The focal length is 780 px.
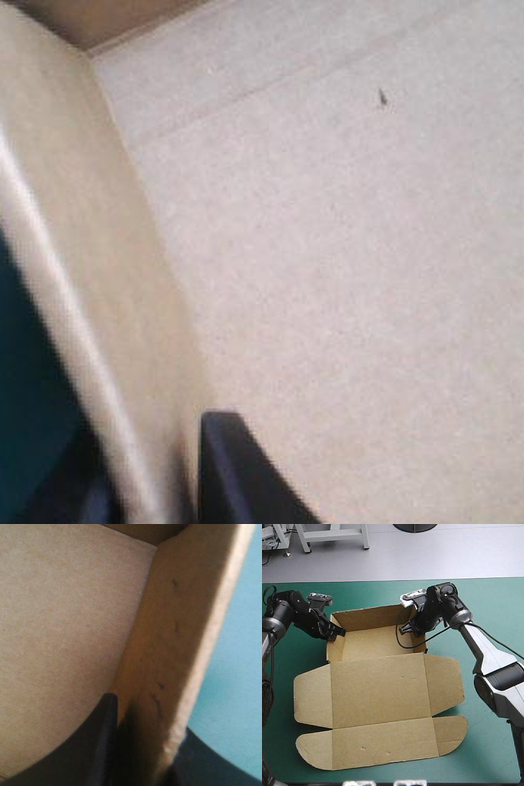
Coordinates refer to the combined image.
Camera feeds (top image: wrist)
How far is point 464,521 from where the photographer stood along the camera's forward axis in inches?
8.07

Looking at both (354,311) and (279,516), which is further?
(354,311)

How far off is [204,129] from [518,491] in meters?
0.12

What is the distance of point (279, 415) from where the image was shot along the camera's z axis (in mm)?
190

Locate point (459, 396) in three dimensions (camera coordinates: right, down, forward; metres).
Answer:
(0.048, 0.033, 0.202)

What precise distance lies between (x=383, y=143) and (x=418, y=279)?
34 millimetres

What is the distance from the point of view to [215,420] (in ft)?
0.37

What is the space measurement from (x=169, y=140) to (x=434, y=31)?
2.66 inches

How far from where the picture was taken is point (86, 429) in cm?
10.5

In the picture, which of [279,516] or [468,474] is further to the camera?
[468,474]

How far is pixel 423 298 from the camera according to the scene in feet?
0.65

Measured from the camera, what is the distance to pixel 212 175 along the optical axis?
180mm

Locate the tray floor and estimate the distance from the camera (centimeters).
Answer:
(376, 319), 19.4 centimeters

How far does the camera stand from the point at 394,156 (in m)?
0.19

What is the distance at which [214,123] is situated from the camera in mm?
179

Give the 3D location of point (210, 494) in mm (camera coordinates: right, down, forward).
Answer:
(-7, 30, 102)

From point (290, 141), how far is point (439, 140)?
0.04 metres
